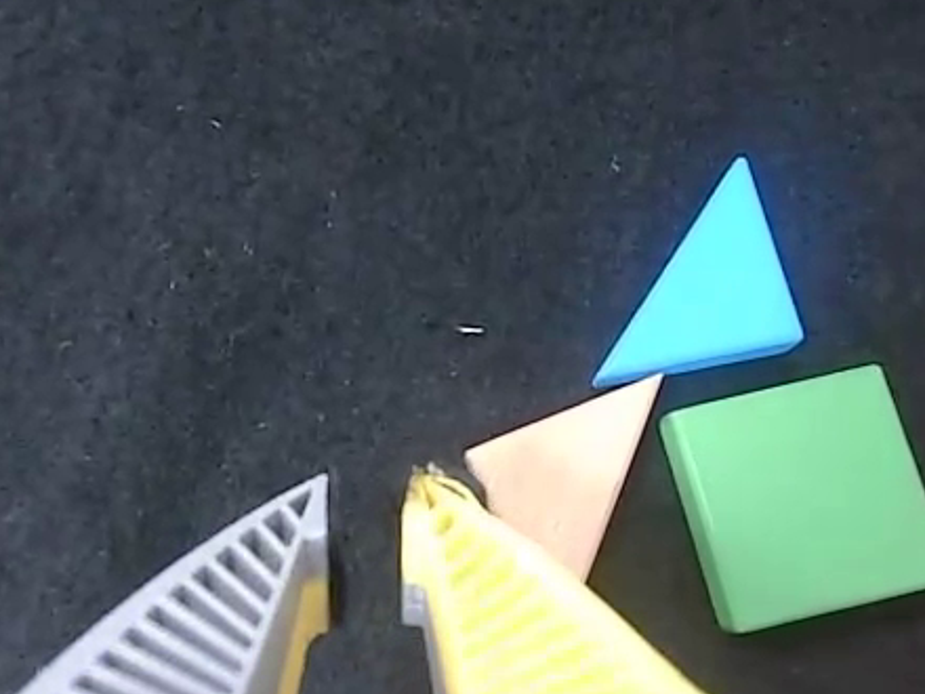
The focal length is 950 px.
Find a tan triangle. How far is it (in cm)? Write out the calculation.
Location: (562, 474)
Opposite edges: (505, 435), (623, 480)
Size in the image = √((623 - 505)² + (480 - 435)²) = 126 px
Physical size ≈ 1.9 cm
Distance = focal length · physical size / size in the image = 950 · 1.9 / 126 = 14.3 cm
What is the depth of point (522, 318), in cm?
16.0
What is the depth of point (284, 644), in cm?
11.0
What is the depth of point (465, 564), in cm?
11.5
